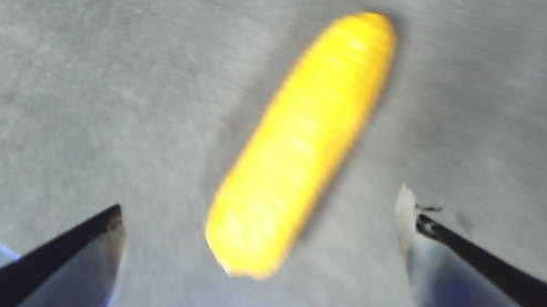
Looking at the image, how far left or right of the fingertips is the corn? (in mm)
18 millimetres right

Along the gripper's pointing direction, how far is the fingertip plane from the corn? (in mm)
approximately 90 millimetres

